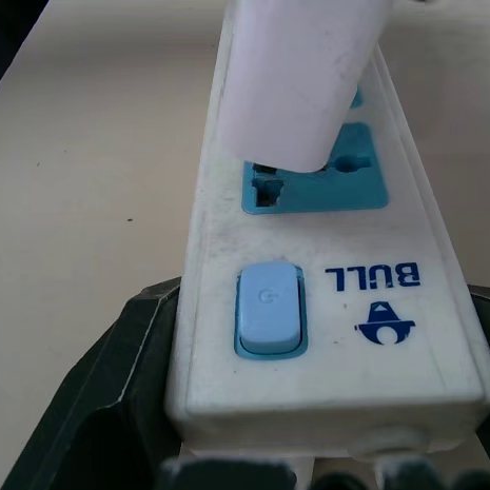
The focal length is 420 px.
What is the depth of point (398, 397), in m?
0.064
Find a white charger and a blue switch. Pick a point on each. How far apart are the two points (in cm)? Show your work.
White charger: pixel (296, 74), depth ~ 6.7 cm
Blue switch: pixel (266, 309), depth ~ 7.2 cm
Gap in the image plane ~ 3.9 cm
Depth gap = 7.2 - 6.7 = 0.5 cm
Total distance = sqrt(gap in the image plane**2 + depth gap**2) = sqrt(3.9**2 + 0.5**2) = 3.9 cm
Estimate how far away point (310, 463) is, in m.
0.081
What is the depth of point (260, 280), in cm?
7.5
